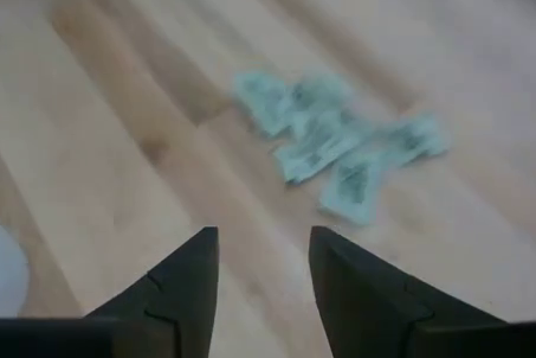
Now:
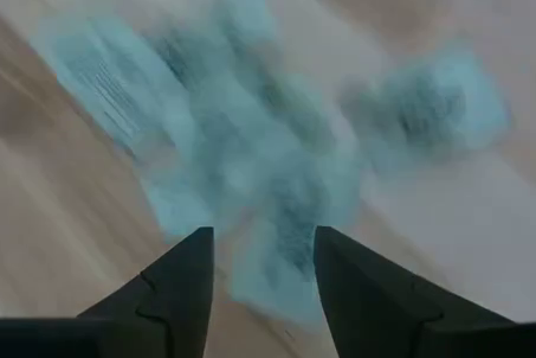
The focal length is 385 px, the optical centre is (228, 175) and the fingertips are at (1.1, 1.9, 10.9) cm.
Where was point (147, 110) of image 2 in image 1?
[281, 118]
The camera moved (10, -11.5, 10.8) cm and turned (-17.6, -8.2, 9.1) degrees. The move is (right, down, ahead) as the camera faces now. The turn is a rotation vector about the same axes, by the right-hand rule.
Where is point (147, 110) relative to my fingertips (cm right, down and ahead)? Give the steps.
In image 1: (281, 118)
Lens distortion: small
With the camera's turn undone = (281, 118) rotated by (17.6, 8.2, -9.1) degrees = (326, -31)
Disparity in x = 326 - 147 = 179 px
Pixels from centre = 326 - 228 = 98 px
Depth = (focal length × move right - pixels from centre × move ahead) / disparity = (385 × 10 - 98 × 10.8) / 179 = (3850 - 1058.4) / 179 = 2791.6 / 179 = 15.6 cm
Right of the camera = (x - centre x) × depth / focal length = (147 - 228) × 15.6 / 385 = -3.3 cm
Down from the camera = (y - centre y) × depth / focal length = (110 - 175) × 15.6 / 385 = -2.6 cm
From the fingertips = (right, down, depth) - fingertips = (-3.3, -2.6, 15.6) - (1.1, 1.9, 10.9) = (-4.4, -4.5, 4.7) cm
If I closed now, would that point be between the fingertips? no
